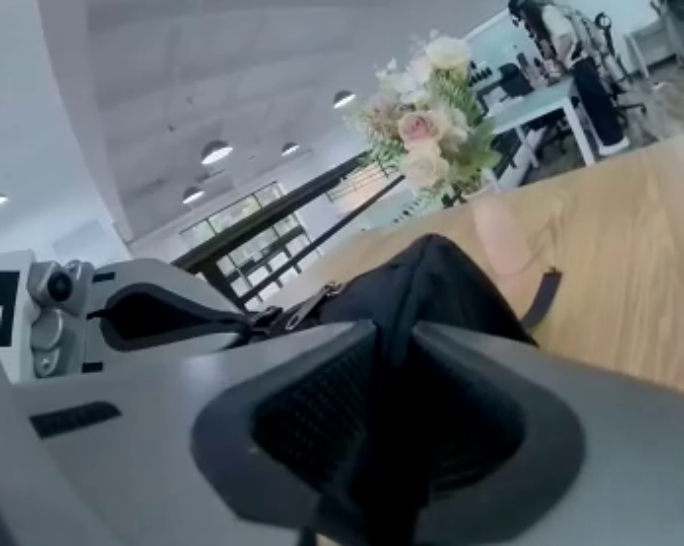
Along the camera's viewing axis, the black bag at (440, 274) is 5in out.
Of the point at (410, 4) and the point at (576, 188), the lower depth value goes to the point at (576, 188).
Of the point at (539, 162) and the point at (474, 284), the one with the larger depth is the point at (539, 162).
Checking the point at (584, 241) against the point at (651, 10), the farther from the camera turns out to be the point at (651, 10).
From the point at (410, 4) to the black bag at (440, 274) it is 252in.
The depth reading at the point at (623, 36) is 87in.
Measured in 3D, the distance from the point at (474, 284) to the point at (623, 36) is 223in.
